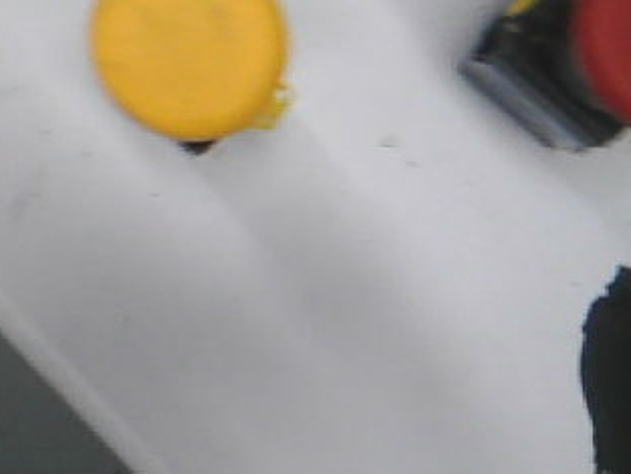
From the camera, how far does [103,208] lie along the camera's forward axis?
0.820ft

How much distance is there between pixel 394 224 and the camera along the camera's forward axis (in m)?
0.26

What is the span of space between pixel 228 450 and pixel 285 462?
0.01 meters

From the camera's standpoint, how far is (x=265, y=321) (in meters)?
0.26

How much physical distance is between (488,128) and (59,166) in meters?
0.11

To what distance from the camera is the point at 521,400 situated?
0.883 ft

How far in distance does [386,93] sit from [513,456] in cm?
9.9

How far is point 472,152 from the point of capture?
0.26m

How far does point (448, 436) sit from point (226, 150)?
0.306ft

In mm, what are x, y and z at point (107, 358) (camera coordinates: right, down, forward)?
(-53, 30, 253)

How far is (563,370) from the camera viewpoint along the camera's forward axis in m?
0.27

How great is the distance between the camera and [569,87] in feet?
0.71

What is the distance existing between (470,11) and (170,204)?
0.309 feet

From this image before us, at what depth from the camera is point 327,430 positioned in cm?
26.2

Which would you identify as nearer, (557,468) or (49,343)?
(49,343)

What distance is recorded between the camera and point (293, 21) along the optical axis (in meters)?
0.25

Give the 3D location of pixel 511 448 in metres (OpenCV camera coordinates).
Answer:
(0.050, 0.054, 0.270)

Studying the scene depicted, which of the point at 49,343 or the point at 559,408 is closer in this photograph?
the point at 49,343

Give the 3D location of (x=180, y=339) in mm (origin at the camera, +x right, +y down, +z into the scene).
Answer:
(-34, 26, 255)

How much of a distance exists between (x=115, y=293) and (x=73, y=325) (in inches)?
0.52
